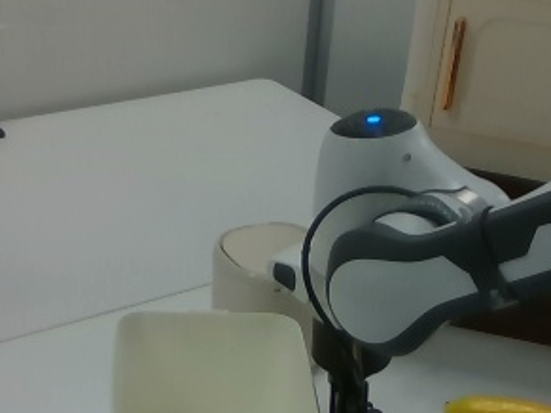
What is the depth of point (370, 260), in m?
0.82
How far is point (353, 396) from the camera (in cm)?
102.7
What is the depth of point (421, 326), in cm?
82.3
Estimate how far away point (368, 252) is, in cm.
82.2
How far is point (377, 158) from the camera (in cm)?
89.0
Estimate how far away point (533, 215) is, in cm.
74.0
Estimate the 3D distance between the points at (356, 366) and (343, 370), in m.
0.01
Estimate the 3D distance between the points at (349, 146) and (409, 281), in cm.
14.6
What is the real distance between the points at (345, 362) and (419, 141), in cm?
21.4
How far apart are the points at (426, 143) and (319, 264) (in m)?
0.14
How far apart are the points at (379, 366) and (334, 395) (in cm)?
5.5
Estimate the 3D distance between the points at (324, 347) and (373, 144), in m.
0.20
